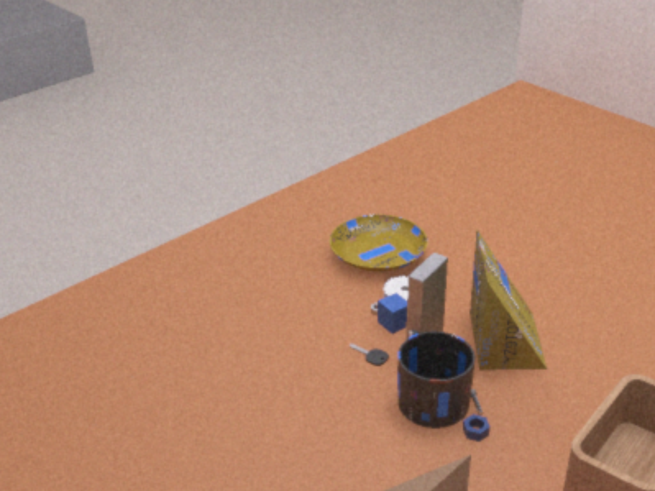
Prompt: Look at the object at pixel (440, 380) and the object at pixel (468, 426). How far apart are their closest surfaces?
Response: 10 mm

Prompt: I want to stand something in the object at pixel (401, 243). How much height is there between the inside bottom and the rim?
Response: 17 mm

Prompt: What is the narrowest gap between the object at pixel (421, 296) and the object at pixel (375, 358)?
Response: 20 mm

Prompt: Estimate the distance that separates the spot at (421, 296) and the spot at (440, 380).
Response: 115 mm

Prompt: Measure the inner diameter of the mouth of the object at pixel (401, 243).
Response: 131 mm

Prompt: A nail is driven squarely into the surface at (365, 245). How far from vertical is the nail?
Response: 0 degrees

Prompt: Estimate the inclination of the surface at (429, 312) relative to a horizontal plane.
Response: 90 degrees

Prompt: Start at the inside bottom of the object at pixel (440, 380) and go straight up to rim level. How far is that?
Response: 67 mm

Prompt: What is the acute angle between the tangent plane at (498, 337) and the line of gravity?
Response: 0 degrees

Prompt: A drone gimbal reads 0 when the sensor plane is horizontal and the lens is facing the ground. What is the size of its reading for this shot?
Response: 57 degrees

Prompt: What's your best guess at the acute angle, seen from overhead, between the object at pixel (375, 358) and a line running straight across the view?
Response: 38 degrees

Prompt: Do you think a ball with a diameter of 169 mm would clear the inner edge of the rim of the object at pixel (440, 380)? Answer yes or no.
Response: No

